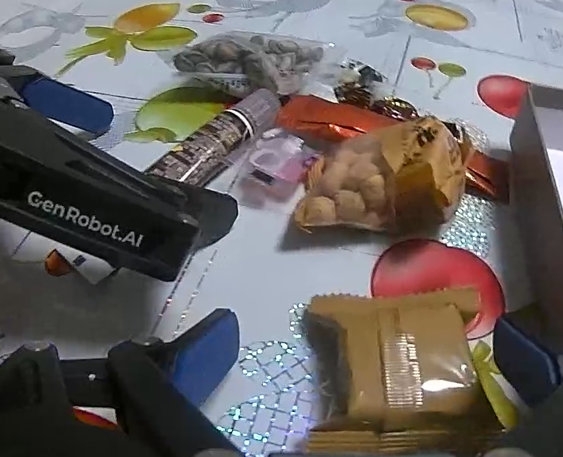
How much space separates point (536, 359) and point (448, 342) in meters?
0.049

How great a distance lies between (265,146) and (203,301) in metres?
0.077

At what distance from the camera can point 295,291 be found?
19.6cm

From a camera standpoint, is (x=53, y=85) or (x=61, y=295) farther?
(x=53, y=85)

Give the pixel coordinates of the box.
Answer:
(554, 182)

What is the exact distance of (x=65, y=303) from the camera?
0.194 meters

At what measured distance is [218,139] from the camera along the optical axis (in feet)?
0.734

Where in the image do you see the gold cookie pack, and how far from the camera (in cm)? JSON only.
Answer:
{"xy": [395, 364], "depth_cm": 14.4}

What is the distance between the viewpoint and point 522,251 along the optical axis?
204mm

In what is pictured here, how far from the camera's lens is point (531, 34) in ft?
1.171

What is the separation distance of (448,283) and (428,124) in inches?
2.62

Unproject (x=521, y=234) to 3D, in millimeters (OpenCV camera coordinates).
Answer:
(111, 3, 210)

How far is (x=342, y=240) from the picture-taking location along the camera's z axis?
8.40 inches

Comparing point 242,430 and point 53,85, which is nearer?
point 242,430

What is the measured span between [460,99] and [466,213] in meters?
0.103

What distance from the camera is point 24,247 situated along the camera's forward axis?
21.4cm

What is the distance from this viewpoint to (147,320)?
188mm

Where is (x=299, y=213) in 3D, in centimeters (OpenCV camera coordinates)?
(0.7, -0.6, 20.4)

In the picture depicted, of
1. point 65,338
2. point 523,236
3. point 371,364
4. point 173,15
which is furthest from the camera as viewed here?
point 173,15
